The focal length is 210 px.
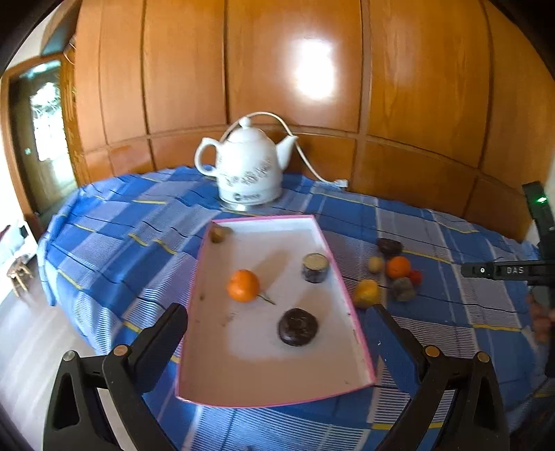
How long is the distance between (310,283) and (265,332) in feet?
0.325

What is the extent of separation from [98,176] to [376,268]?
1459 mm

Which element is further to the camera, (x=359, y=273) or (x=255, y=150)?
(x=255, y=150)

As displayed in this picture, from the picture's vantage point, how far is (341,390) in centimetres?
17.5

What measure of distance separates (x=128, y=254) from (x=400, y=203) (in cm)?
67.3

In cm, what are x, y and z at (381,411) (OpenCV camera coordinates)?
(11.1, 17.8, 15.0)

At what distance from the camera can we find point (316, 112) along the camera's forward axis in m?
0.484

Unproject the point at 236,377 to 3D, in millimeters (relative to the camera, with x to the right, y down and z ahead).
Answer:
(-42, 143, 190)

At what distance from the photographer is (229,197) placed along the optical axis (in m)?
0.466

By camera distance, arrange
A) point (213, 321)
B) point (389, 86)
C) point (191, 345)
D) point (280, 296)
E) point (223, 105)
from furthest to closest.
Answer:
point (223, 105)
point (389, 86)
point (280, 296)
point (213, 321)
point (191, 345)

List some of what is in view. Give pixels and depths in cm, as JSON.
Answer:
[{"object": "pink-rimmed tray", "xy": [347, 298], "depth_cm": 24.2}, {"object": "white kettle", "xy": [248, 170], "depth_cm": 41.9}]

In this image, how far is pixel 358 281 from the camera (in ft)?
0.999

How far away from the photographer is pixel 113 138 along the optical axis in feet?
2.384

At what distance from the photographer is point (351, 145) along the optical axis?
0.509 metres

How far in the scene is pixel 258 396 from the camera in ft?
0.572

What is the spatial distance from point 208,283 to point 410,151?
57.5 cm

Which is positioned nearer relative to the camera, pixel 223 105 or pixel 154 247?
pixel 154 247

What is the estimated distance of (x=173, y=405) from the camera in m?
0.165
